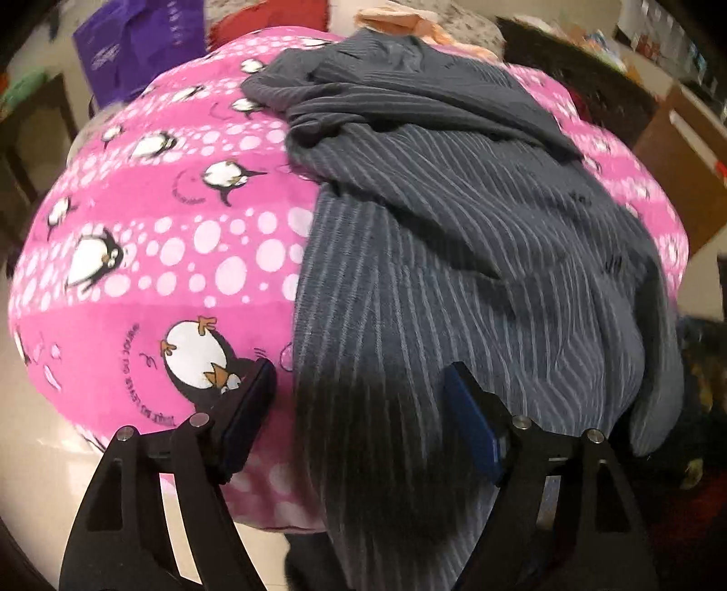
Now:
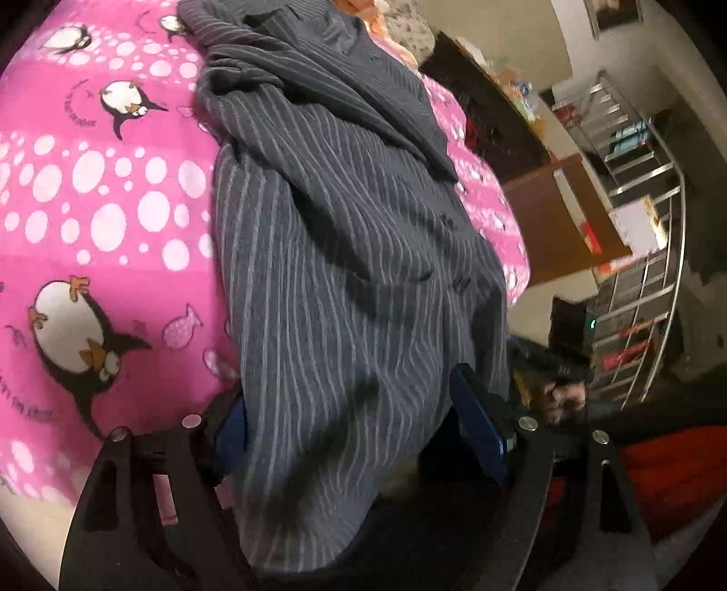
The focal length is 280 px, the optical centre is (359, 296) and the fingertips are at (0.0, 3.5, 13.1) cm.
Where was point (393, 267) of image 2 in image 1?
[522, 259]
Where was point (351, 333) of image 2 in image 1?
[486, 339]
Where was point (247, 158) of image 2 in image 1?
[346, 192]
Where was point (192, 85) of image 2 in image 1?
[283, 146]
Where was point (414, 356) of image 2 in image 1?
[567, 354]
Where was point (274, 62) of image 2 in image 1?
[343, 103]
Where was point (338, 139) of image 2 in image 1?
[438, 149]
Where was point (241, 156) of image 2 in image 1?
[341, 191]
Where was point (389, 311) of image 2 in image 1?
[527, 307]
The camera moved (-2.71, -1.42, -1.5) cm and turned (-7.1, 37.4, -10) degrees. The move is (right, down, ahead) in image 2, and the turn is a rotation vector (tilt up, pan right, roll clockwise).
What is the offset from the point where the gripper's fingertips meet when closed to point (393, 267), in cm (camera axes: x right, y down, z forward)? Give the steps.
Match in image 1: (522, 259)
Lens distortion: too large to triangulate
Depth by eye ≈ 18.7 cm
Right of the camera = (x − centre x) × depth ÷ focal length = (393 − 359) × 18.7 ÷ 280 = 2.3 cm
Down from the camera = (y − centre y) × depth ÷ focal length = (267 − 296) × 18.7 ÷ 280 = -1.9 cm
Offset = (right, down, depth) − fingertips = (2.3, -1.9, 18.7) − (0.0, 3.5, 13.1) = (2.3, -5.4, 5.6) cm
Is that point where the fingertips would close? no
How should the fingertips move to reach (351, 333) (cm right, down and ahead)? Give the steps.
Match in image 1: (486, 339)
Lens distortion: too large to triangulate
Depth by eye ≈ 17.5 cm
Right of the camera = (x − centre x) × depth ÷ focal length = (351 − 359) × 17.5 ÷ 280 = -0.5 cm
Down from the camera = (y − centre y) × depth ÷ focal length = (333 − 296) × 17.5 ÷ 280 = 2.3 cm
Offset = (right, down, depth) − fingertips = (-0.5, 2.3, 17.5) − (0.0, 3.5, 13.1) = (-0.5, -1.2, 4.4) cm
Is that point where the fingertips would close? no
